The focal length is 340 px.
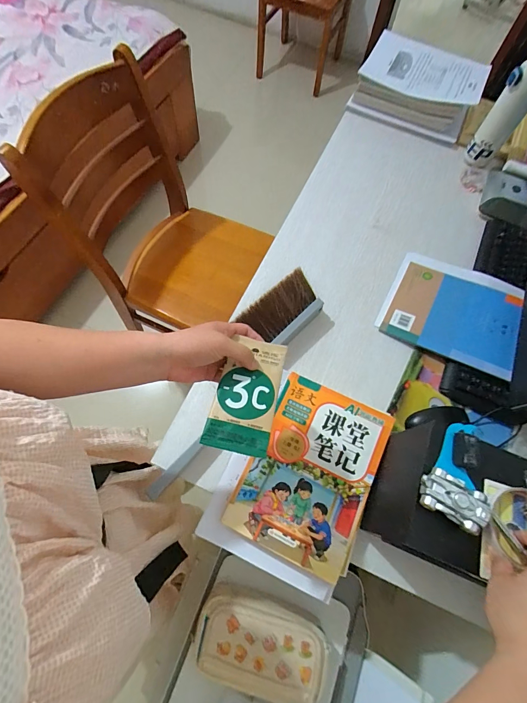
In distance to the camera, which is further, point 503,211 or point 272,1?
point 272,1

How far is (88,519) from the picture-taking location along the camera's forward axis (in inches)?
11.84

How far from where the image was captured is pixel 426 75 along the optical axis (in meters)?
0.837

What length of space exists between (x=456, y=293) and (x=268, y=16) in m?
2.029

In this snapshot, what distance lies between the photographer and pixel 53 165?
2.466ft

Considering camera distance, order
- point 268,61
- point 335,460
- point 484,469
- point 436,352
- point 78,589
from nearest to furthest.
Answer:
1. point 78,589
2. point 484,469
3. point 335,460
4. point 436,352
5. point 268,61

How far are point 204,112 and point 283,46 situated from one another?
62.7 centimetres

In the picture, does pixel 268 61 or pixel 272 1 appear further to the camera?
pixel 268 61

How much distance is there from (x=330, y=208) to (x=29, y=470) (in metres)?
0.746

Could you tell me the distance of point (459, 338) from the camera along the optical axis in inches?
24.99

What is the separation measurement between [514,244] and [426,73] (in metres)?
0.494

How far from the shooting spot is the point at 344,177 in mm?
800

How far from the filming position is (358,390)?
24.36 inches

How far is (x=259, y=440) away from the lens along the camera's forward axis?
364 mm

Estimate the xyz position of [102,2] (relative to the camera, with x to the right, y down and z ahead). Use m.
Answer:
(-0.735, -1.590, 1.542)

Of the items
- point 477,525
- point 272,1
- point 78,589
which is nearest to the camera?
point 78,589

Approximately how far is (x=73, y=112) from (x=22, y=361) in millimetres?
719

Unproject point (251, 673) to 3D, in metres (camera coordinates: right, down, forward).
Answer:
(-0.019, 0.508, 0.533)

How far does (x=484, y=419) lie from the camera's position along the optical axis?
608 millimetres

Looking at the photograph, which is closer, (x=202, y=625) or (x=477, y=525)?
(x=477, y=525)

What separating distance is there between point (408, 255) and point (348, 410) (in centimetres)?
38.8

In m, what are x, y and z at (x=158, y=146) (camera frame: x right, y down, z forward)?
(-0.321, -0.629, 1.037)

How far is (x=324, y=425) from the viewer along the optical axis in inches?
21.76
